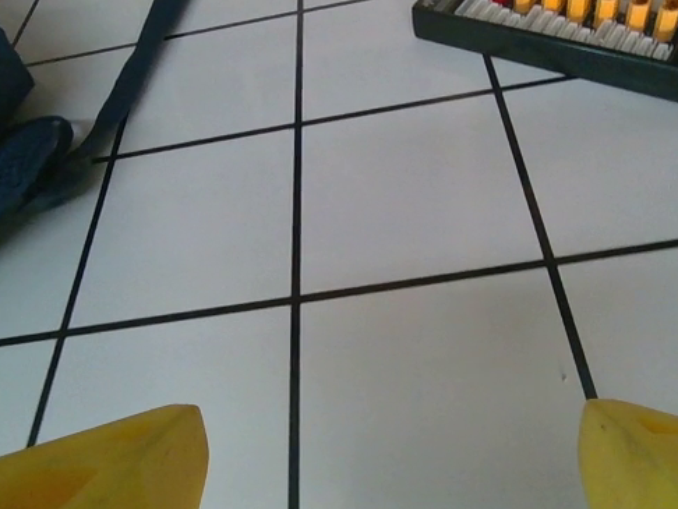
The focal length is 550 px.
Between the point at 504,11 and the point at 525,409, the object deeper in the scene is the point at 504,11.
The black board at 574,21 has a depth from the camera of 10.1 in.
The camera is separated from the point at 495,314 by 7.8 in.
